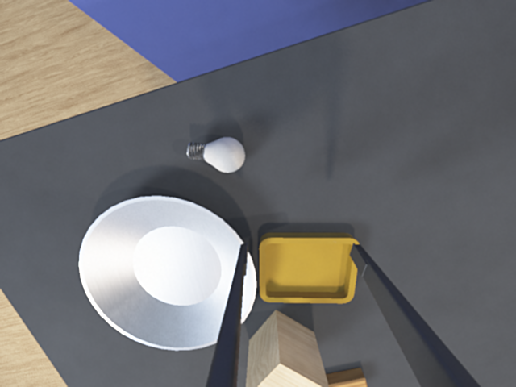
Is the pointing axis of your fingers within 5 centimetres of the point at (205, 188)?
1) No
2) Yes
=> 1
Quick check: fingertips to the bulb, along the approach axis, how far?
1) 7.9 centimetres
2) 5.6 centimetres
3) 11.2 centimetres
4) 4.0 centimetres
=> 4
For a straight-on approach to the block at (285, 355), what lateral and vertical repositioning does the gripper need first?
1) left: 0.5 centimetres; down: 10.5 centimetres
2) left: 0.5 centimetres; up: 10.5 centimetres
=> 1
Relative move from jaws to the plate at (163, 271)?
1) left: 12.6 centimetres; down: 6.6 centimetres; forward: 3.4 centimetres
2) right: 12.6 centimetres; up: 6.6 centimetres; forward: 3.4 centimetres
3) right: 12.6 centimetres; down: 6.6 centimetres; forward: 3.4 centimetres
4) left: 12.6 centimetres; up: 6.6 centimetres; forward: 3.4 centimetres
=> 1
